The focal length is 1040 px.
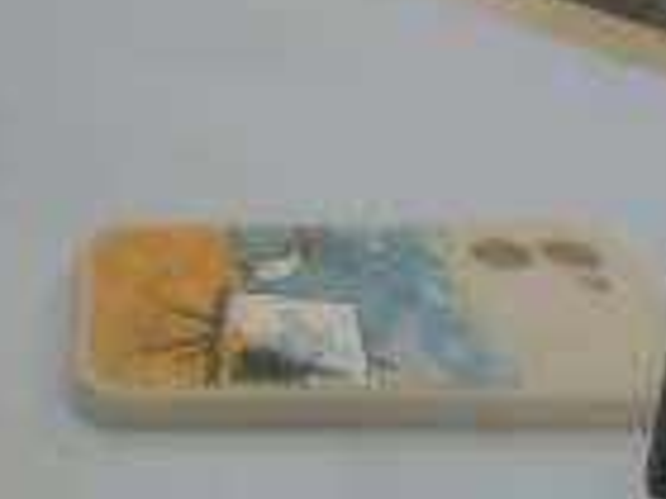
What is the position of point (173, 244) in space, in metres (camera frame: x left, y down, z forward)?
(0.050, -0.001, 0.317)

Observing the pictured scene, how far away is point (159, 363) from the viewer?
271 mm

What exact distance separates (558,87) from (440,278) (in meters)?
0.157

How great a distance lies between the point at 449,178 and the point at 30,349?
17.0cm

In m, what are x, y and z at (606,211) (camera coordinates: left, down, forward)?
(-0.090, -0.013, 0.379)

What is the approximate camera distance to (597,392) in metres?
0.296

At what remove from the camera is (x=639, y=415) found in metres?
0.290

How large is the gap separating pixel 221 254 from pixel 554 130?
16.5cm

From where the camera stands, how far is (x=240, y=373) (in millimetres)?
273

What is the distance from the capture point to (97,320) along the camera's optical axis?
282 mm

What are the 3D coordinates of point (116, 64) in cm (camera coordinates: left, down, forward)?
(9.4, -8.0, 43.8)

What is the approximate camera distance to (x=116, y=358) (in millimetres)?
270

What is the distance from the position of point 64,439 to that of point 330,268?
0.338ft

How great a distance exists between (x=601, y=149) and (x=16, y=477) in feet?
0.857

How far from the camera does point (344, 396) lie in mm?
277

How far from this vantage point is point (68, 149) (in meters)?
0.376

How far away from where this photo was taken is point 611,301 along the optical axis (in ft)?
1.088
